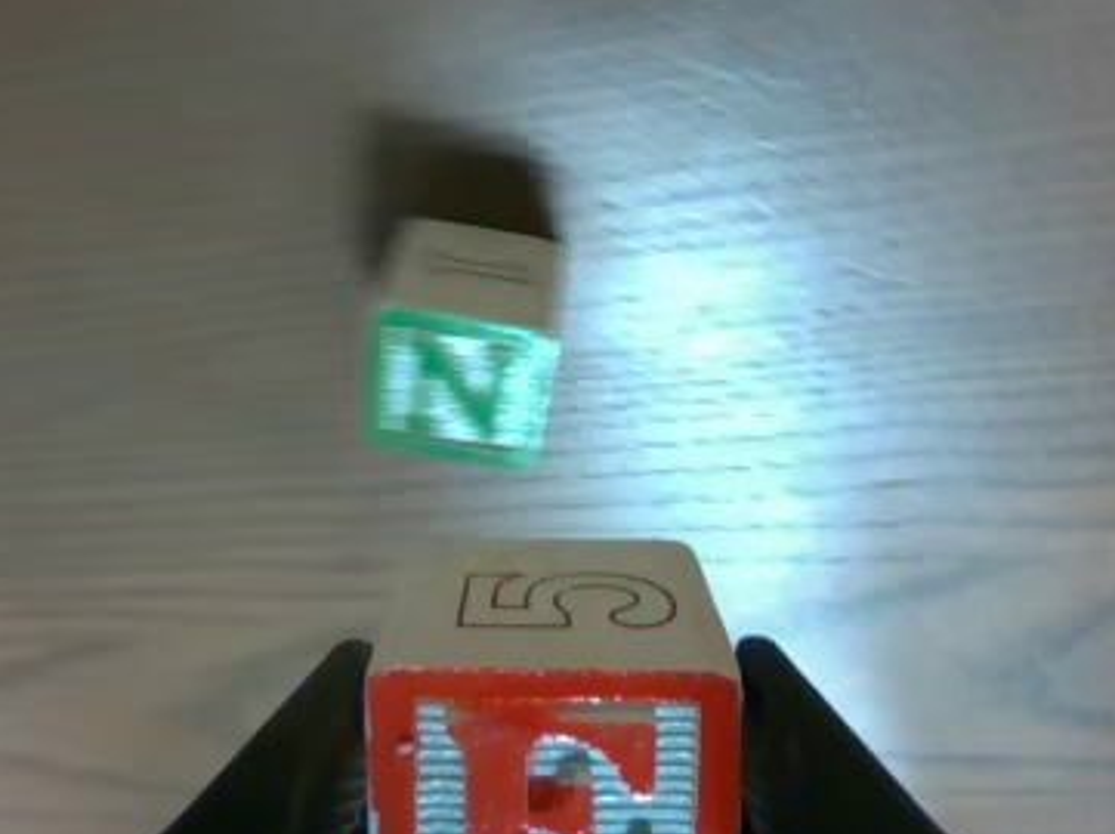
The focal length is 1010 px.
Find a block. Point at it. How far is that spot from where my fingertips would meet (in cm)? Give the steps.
Where the fingertips would meet: pixel (526, 699), depth: about 9.5 cm
Block: pixel (551, 693), depth: about 7.4 cm
Ahead = object depth - fingertip depth = 7.4 - 9.5 = -2.1 cm
Right of the fingertips: about 0.2 cm
Down from the fingertips: about -0.8 cm
Distance = sqrt(ahead^2 + right^2 + down^2) = sqrt((-2.1)^2 + 0.2^2 + (-0.8)^2) = 2.3 cm
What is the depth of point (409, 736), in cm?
7.4
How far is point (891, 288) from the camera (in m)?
0.185
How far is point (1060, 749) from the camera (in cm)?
25.3
